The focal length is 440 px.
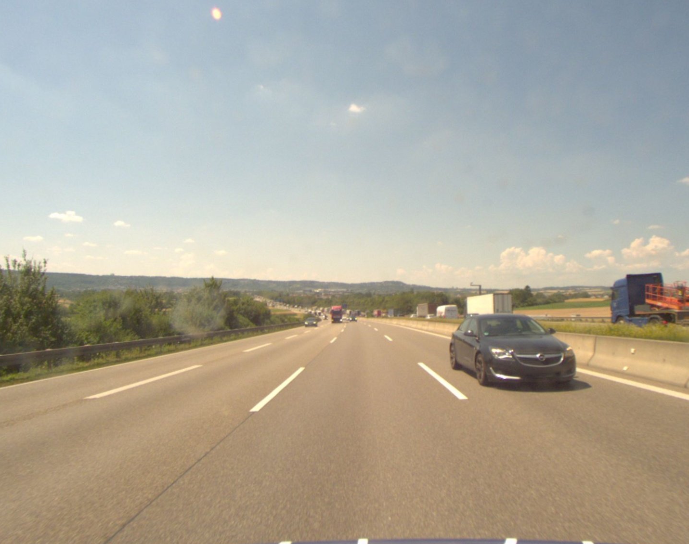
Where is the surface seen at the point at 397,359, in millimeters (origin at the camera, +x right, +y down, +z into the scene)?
(1985, 3229, 15753)

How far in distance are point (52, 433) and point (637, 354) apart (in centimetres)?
1134

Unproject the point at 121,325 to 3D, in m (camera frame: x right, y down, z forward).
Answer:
(-11.91, 2.95, 23.97)

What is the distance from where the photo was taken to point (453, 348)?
38.2ft

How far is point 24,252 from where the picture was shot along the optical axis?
67.5 ft

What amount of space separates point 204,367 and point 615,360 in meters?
12.7

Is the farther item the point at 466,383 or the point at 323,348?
the point at 323,348

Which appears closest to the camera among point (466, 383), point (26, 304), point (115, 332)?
point (466, 383)

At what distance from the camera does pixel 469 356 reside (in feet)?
36.8

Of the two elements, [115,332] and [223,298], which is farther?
[223,298]

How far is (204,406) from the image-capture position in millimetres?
8441

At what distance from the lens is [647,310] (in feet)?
89.2

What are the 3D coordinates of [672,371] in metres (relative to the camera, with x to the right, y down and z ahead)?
(6.42, 1.93, 8.08)

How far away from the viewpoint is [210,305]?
43.1 m

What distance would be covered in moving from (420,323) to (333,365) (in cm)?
3099

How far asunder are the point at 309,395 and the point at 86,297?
24542 millimetres

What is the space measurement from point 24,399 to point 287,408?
659 cm

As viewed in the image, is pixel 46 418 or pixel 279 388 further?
pixel 279 388

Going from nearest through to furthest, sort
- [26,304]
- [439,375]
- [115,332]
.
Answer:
1. [439,375]
2. [26,304]
3. [115,332]

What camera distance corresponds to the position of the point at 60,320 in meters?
21.4

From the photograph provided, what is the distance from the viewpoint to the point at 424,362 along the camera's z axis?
14.3m

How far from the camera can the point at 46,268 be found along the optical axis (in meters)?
21.2

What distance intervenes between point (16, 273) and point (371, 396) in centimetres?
1860
